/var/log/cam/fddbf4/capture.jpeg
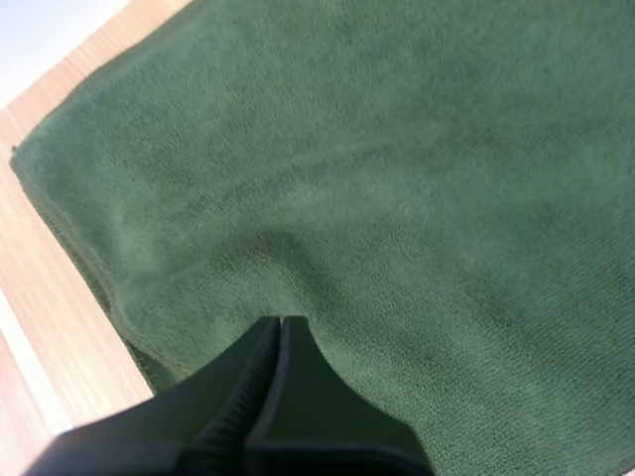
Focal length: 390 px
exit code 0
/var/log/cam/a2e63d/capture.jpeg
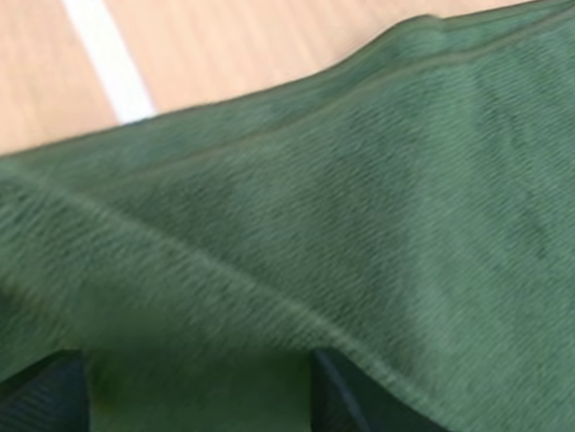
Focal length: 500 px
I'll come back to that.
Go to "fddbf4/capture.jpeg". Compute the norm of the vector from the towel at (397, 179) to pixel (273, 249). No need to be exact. 8 cm
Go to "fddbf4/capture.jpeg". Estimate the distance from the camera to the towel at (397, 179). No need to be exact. 21 cm
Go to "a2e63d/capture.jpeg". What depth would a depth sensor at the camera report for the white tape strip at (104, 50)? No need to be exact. 16 cm
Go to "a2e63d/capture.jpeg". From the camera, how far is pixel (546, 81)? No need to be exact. 23 cm
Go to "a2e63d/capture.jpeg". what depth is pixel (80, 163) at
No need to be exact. 14 cm
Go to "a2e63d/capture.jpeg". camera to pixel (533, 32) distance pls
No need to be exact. 24 cm
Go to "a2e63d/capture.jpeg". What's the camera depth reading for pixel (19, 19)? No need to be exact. 15 cm
